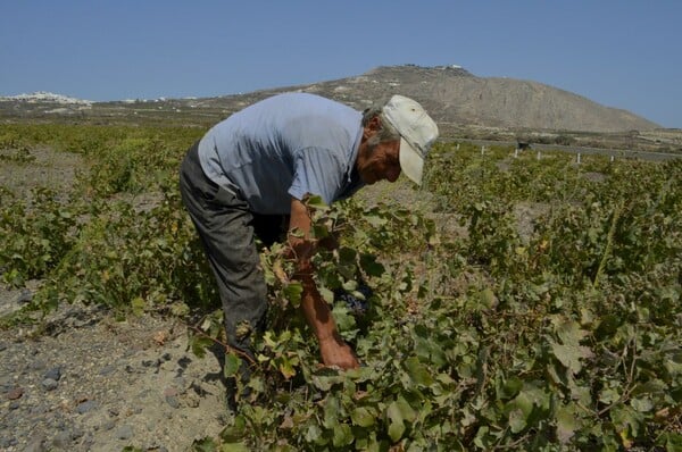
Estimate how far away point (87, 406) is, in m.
2.58
